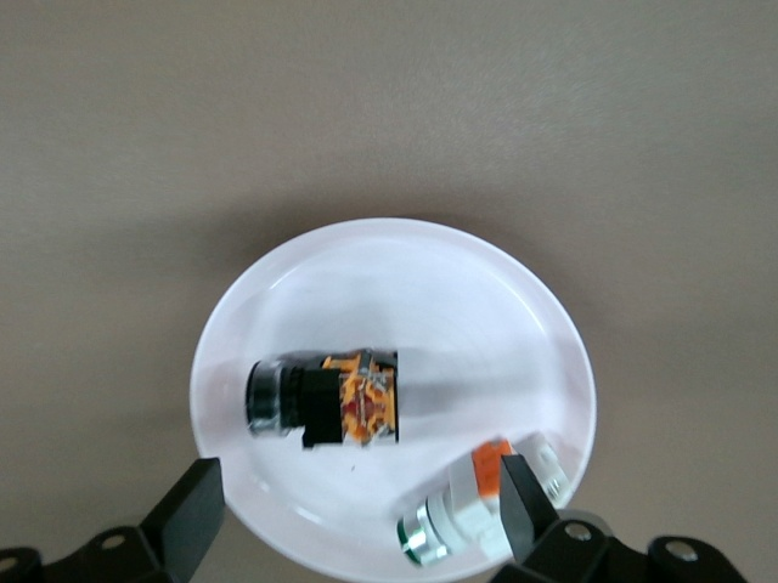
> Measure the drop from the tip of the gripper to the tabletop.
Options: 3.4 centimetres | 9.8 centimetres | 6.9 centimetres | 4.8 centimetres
6.9 centimetres
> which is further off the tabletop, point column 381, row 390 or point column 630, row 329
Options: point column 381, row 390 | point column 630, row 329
point column 381, row 390
